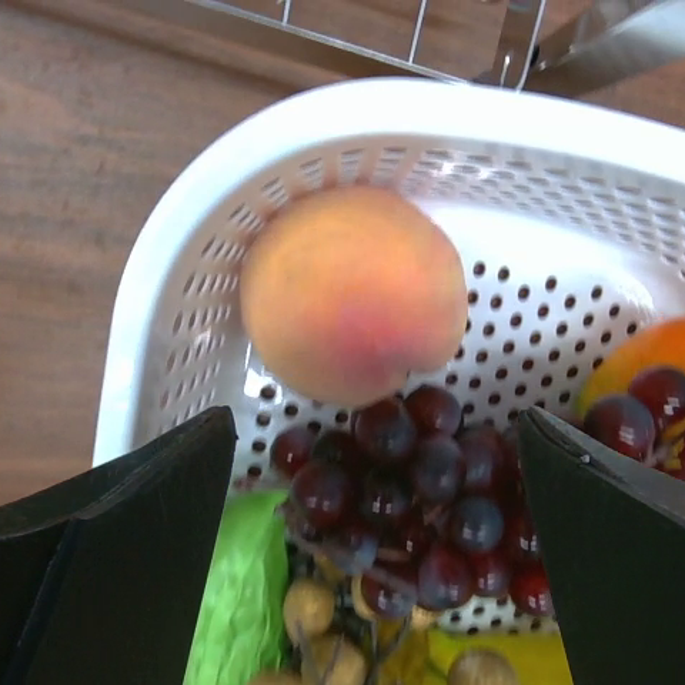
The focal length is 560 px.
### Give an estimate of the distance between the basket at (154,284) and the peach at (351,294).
2.0 in.

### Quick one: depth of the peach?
6.0 in.

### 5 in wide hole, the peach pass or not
Yes.

